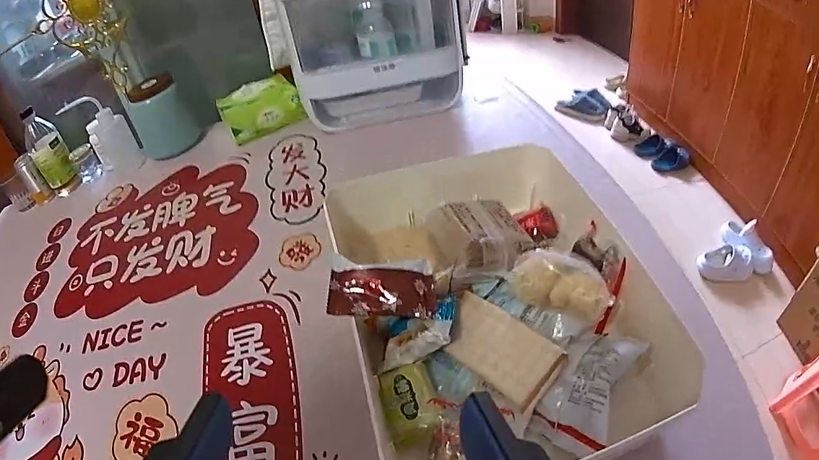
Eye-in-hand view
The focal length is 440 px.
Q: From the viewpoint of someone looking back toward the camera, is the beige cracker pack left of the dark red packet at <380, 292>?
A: yes
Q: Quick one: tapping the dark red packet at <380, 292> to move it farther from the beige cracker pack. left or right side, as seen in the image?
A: right
